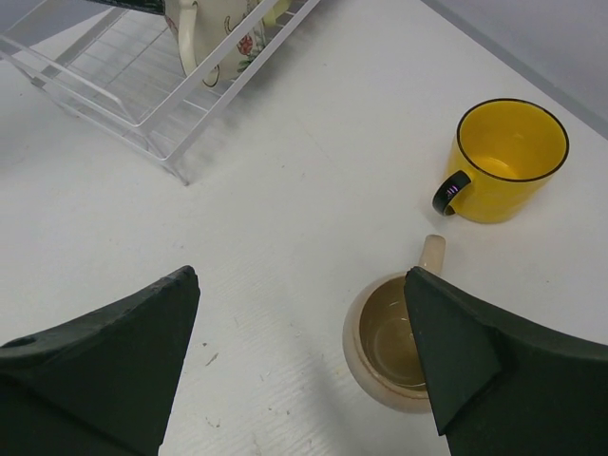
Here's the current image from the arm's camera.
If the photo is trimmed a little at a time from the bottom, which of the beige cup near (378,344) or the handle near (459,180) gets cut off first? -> The beige cup
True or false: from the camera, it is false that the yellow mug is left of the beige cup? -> True
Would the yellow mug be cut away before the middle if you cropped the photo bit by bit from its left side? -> No
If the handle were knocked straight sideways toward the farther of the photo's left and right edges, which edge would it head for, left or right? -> Left
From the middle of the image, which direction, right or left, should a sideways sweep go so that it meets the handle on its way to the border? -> Right
